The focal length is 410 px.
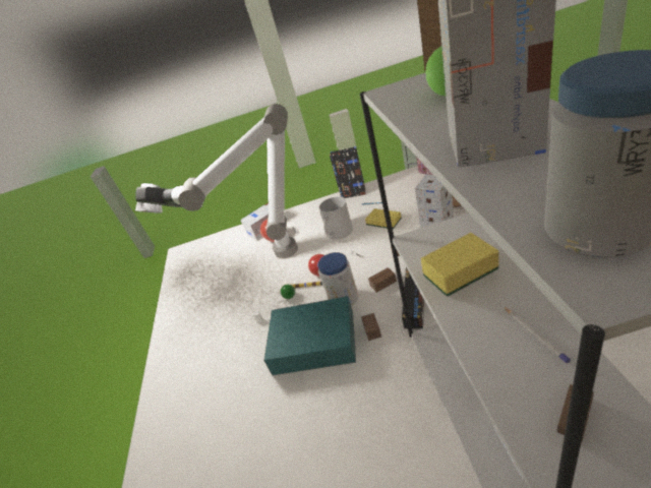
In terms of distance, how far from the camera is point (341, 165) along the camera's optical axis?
4.649 feet

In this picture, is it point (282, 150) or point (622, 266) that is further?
point (282, 150)

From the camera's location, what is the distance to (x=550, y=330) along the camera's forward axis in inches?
21.01

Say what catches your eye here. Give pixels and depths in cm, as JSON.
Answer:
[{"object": "block", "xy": [382, 280], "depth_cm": 106.5}, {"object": "sponge", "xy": [378, 218], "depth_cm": 130.0}, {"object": "box", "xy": [310, 337], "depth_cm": 93.5}]

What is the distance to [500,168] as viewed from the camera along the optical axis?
35.8cm

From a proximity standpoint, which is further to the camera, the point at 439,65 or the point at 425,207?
the point at 425,207

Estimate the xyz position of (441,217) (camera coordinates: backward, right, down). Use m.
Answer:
(-1.052, 0.298, -0.069)

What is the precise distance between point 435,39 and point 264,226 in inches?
69.90

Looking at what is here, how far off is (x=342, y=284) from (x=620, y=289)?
789 millimetres

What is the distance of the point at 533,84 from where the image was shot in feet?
1.07

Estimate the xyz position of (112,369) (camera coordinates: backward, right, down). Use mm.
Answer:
(-2201, -1139, 672)

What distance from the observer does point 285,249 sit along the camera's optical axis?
1279mm

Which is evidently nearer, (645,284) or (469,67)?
(645,284)

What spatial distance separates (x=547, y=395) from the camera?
0.47 meters

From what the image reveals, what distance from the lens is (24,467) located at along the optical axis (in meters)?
1.85

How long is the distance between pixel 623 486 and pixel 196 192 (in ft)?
3.02

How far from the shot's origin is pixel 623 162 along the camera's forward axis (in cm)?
20.7

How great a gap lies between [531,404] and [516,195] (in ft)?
0.91
